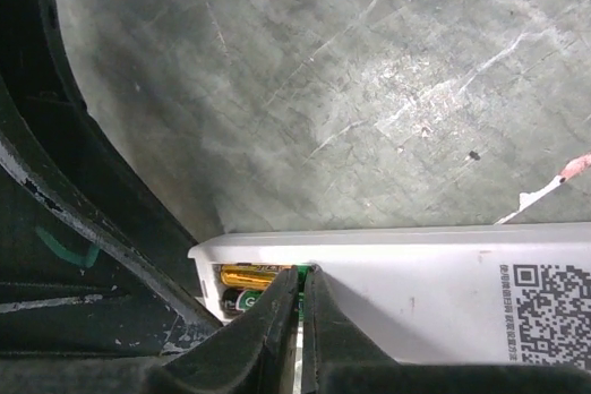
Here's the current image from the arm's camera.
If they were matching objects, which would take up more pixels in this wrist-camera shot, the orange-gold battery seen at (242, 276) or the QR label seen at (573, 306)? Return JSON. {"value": "the QR label"}
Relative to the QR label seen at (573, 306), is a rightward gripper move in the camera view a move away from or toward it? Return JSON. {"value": "toward"}
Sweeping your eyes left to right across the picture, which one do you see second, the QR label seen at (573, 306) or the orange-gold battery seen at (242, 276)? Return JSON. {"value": "the QR label"}
